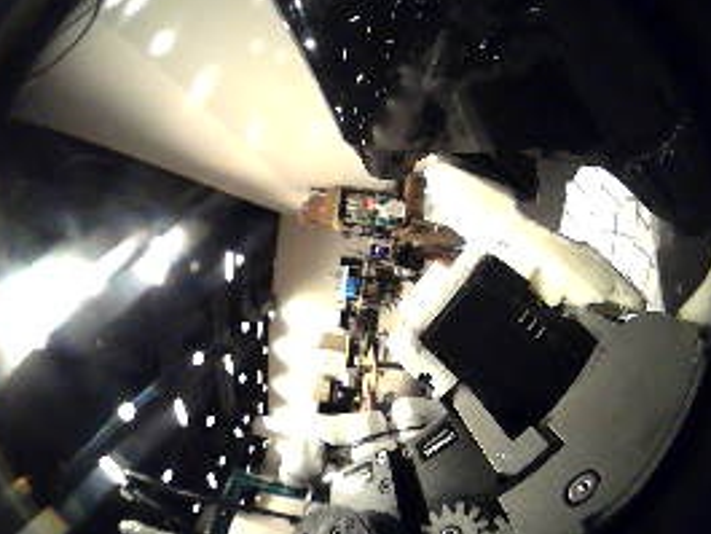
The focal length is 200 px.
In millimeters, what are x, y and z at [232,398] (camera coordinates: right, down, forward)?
(-3135, 3446, 4214)

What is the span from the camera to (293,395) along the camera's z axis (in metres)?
5.80

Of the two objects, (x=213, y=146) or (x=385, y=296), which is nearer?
(x=213, y=146)

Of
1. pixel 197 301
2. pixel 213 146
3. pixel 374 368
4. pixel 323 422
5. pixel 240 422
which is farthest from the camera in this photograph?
pixel 240 422

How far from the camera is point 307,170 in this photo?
2022 millimetres

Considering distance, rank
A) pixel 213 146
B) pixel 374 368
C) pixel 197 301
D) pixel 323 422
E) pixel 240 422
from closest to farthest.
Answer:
1. pixel 323 422
2. pixel 213 146
3. pixel 374 368
4. pixel 197 301
5. pixel 240 422

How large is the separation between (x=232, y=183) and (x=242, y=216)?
1661 mm

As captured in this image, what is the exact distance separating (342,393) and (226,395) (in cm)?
378.6

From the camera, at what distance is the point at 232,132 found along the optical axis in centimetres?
124.1

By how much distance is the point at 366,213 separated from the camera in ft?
5.08

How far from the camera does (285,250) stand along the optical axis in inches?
238.53

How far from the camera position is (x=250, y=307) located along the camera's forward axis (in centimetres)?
507.4

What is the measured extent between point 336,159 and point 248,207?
3.69 metres

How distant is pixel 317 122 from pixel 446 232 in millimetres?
1257

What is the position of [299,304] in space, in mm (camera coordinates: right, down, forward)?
(-1677, 1138, 5971)

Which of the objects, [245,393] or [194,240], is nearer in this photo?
[194,240]

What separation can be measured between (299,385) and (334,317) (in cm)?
250.7

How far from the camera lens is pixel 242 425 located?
457.4cm

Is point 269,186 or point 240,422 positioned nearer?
point 269,186

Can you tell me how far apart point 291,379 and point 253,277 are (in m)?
3.44

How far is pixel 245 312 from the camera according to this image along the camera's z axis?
485.1cm

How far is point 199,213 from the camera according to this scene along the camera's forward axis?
3.00 meters

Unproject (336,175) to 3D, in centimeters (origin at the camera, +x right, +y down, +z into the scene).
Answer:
(-20.3, -99.3, 209.5)
